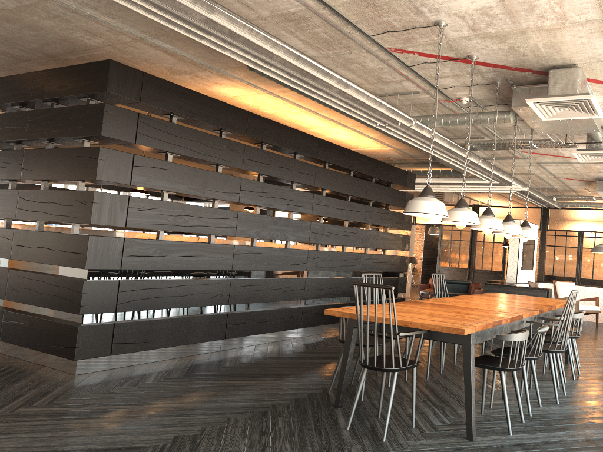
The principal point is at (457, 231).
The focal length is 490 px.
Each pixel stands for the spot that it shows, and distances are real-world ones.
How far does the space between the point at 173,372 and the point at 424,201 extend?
2923 mm

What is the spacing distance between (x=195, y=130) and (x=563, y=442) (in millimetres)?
4560

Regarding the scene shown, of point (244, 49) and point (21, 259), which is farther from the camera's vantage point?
point (21, 259)

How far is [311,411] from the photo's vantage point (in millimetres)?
3730

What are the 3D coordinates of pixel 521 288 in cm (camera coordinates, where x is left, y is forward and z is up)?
(-113, 856, -101)

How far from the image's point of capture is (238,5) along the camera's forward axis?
3.86 m

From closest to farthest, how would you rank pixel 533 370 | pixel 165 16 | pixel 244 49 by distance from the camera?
pixel 165 16 → pixel 244 49 → pixel 533 370

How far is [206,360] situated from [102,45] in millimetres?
3348

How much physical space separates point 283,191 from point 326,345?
204 centimetres

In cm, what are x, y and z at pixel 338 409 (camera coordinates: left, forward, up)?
(92, 381, -139)

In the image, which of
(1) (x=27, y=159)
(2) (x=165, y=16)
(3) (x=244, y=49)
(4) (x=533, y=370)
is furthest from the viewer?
(1) (x=27, y=159)

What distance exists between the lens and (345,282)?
7423 millimetres

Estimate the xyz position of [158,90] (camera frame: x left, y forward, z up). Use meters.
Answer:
(2.85, 4.66, 1.33)

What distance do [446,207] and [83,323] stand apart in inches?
406

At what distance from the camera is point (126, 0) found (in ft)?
10.4

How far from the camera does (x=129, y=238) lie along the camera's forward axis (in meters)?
4.49

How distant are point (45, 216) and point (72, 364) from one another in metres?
1.39

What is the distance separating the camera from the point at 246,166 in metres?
5.65

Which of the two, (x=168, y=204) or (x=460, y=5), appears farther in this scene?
(x=168, y=204)

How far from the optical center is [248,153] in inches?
223

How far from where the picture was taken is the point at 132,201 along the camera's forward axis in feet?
14.8

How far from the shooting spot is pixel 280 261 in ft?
20.3
